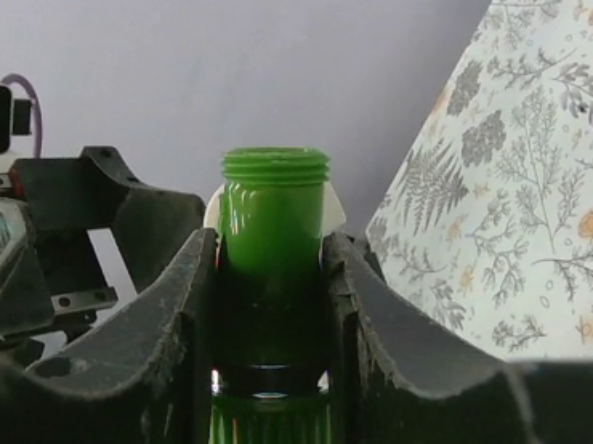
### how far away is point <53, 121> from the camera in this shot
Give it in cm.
~71.6 centimeters

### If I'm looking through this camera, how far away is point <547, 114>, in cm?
~47.9 centimeters

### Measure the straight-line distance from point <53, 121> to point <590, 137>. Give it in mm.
~566 millimeters

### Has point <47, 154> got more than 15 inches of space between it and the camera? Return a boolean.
true

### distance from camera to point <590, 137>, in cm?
~42.3 centimeters

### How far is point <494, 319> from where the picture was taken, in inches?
~18.1 inches

